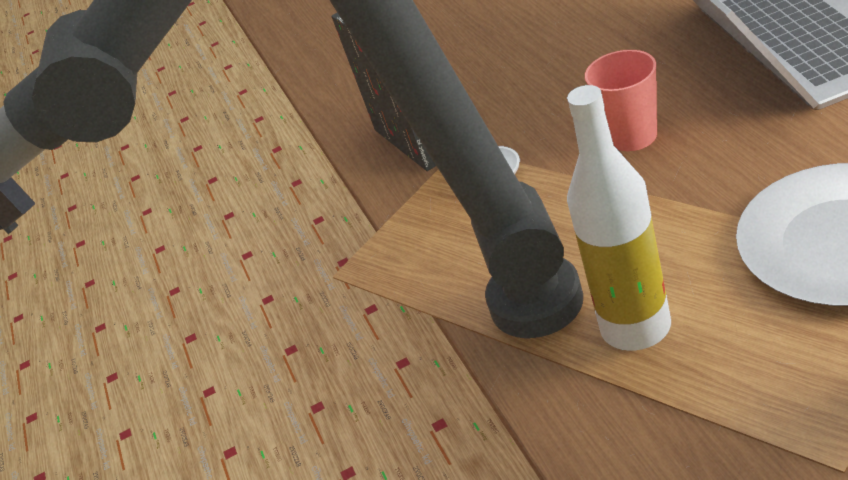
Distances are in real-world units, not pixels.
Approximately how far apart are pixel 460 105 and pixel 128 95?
30.3 cm

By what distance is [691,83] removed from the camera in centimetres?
143.6

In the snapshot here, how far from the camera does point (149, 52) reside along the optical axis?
2.922 feet

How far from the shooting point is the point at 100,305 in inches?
111.73

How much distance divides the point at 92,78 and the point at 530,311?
0.522 meters

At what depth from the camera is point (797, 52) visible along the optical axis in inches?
55.06

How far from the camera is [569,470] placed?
1.023 m

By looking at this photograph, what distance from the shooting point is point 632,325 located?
3.556 ft

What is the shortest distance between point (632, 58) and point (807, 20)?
285mm

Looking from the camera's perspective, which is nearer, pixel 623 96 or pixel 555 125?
pixel 623 96

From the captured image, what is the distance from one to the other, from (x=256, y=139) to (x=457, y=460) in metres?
1.483

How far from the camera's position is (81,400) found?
8.433ft

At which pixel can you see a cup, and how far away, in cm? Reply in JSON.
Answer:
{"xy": [630, 102], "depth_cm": 130.2}

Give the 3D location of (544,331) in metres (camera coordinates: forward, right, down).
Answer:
(1.150, 0.131, 0.100)

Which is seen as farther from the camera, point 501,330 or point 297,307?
point 297,307

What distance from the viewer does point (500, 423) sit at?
7.060ft

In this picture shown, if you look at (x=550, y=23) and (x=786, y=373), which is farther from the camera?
(x=550, y=23)

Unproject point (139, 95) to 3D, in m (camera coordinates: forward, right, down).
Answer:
(3.693, -0.994, -0.505)
